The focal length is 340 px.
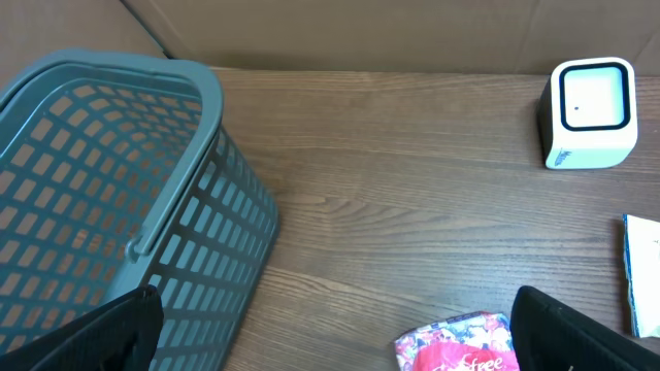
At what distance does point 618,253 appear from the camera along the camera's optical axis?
1.332 feet

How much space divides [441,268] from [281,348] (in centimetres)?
24.6

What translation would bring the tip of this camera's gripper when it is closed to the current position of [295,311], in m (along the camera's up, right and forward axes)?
(-0.145, -0.050, 0.381)

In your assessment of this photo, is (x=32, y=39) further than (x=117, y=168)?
Yes

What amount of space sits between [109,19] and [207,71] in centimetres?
57.6

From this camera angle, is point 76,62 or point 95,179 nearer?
point 76,62

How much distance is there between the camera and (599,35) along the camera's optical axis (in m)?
0.452

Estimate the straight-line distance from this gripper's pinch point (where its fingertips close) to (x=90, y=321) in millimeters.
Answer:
56

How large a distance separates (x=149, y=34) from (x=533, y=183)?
85.6 centimetres

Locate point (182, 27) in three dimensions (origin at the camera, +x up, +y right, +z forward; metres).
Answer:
(0.337, -0.315, 0.704)

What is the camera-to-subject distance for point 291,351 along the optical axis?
456 mm

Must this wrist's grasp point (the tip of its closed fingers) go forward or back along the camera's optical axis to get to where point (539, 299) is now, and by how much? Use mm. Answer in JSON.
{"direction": "back", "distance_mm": 17}

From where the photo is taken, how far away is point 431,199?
491 mm

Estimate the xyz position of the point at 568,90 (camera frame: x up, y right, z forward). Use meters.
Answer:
(0.122, 0.302, 0.421)

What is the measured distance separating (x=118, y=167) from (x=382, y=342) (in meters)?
0.451

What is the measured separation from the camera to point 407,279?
1.492 feet

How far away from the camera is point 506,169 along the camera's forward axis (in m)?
0.482

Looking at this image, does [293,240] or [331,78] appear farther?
[331,78]

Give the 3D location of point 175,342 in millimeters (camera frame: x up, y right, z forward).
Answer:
(-155, -154, 330)

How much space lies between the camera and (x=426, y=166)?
1.687 feet

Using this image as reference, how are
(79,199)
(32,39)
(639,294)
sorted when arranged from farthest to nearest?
(32,39)
(79,199)
(639,294)

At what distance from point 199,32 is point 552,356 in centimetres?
78.2

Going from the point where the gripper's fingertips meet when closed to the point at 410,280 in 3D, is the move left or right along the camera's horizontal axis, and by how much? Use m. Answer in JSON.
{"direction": "right", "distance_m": 0.109}

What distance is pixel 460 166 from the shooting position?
50.1cm

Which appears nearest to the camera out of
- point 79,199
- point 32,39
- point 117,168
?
point 79,199

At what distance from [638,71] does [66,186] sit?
32.28 inches

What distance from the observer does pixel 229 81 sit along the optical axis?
700mm
